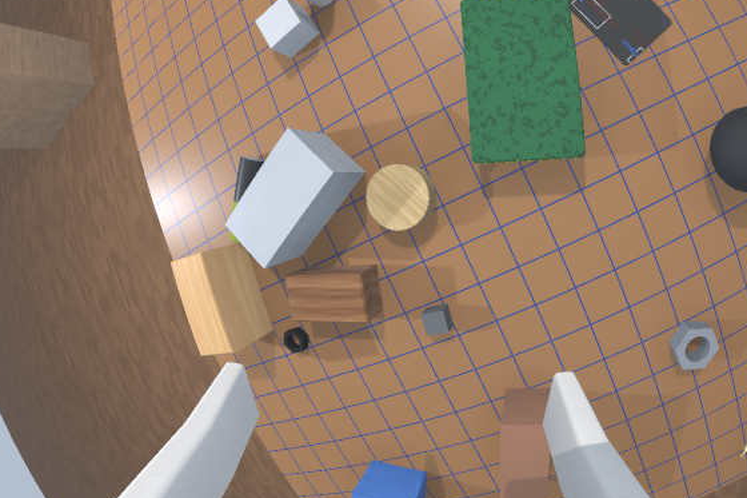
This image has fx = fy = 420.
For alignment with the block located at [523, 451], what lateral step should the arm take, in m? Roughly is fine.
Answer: right 0.07 m
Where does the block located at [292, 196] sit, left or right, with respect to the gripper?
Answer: left
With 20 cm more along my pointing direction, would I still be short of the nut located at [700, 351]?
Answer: no
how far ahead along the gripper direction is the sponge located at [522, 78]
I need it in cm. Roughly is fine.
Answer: ~17 cm
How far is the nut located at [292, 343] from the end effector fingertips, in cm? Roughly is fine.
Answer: ~25 cm
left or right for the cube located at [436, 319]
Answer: right
